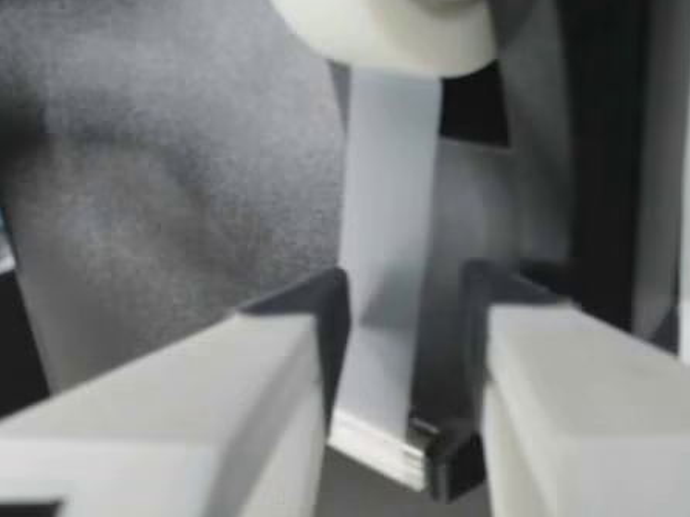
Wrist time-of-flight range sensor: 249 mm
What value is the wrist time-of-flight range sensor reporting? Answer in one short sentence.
The wrist time-of-flight range sensor reports 249 mm.
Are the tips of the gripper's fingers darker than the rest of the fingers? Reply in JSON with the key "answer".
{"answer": "yes"}
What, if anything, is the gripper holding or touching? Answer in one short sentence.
The gripper's fingers are open on either side of a pale strip, and it does not clearly appear to be gripping anything.
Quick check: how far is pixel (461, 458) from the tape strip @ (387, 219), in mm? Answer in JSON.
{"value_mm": 41}
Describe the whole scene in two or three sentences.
A close, blurry view shows two pale gripper fingers with dark tips reaching in from the lower left and lower right. Between them a light, translucent-looking strip runs down from a rounded cream-coloured object at the top to a small pale and black edge. Grey, speckled-looking surfaces and dark areas fill the background.
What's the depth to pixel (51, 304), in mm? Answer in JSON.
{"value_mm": 420}
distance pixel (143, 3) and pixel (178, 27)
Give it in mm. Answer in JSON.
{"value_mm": 16}
